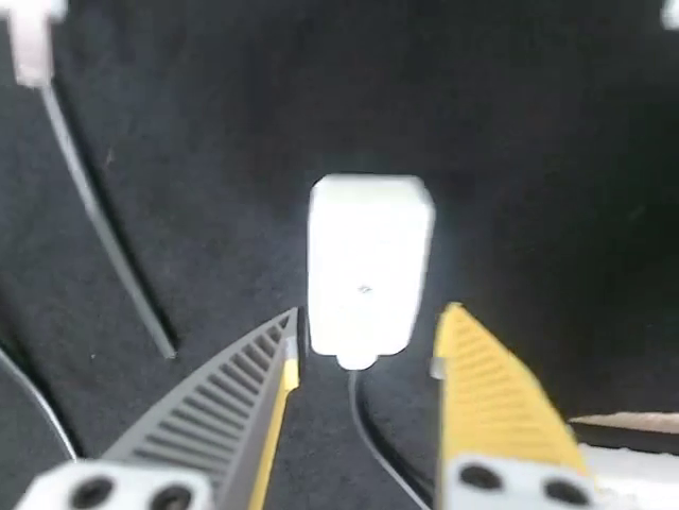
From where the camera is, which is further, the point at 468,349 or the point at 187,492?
the point at 468,349

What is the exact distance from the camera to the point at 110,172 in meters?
0.139

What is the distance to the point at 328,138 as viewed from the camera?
0.133 metres

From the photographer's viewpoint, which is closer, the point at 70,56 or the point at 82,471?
the point at 82,471

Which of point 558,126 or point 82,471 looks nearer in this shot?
point 82,471

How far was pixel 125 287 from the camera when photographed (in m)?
0.155

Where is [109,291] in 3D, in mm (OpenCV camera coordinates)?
(-70, 14, 155)

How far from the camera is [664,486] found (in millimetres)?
166

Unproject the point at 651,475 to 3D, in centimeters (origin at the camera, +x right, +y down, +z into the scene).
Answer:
(11.4, 7.9, 16.8)

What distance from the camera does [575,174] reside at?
0.442 ft

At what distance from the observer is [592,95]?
0.414 ft

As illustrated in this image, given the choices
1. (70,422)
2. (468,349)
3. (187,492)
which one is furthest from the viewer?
(70,422)

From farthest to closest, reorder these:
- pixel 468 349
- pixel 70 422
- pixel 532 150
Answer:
1. pixel 70 422
2. pixel 532 150
3. pixel 468 349

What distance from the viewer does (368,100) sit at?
0.422 ft

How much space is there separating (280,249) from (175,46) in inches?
2.44

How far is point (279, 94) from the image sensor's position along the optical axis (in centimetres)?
12.9

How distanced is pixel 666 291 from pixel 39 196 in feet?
0.626

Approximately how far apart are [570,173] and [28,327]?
0.579 feet

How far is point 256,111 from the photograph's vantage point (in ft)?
0.429

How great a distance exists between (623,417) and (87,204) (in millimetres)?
189

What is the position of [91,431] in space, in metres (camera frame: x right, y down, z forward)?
(-0.088, 0.068, 0.181)

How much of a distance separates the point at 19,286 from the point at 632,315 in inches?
7.68

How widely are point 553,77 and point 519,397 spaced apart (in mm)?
82
